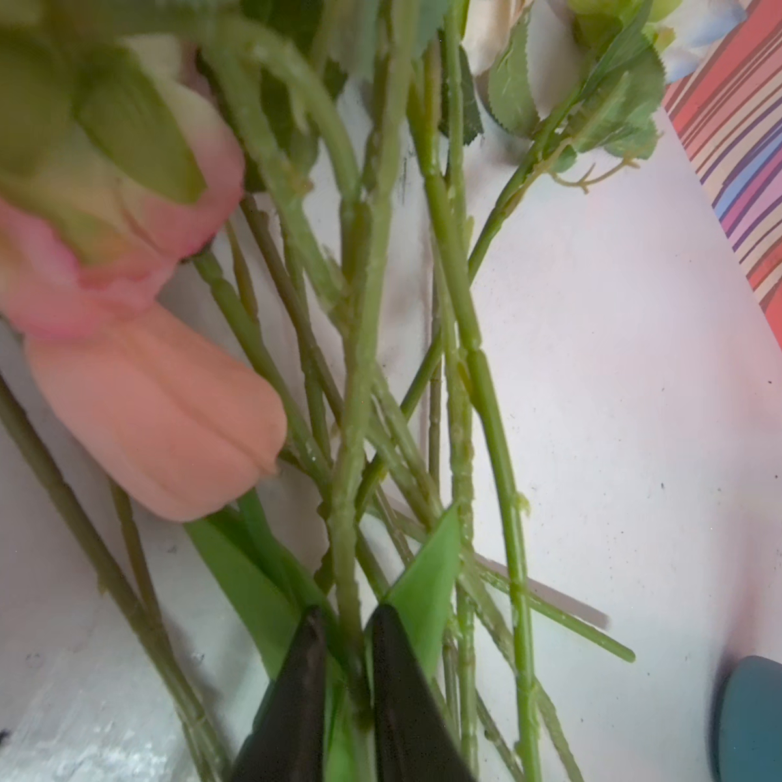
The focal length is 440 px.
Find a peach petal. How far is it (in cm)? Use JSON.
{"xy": [158, 418], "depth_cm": 7.5}
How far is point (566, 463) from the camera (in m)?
0.212
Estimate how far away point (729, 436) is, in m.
0.339
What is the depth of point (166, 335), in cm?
7.6
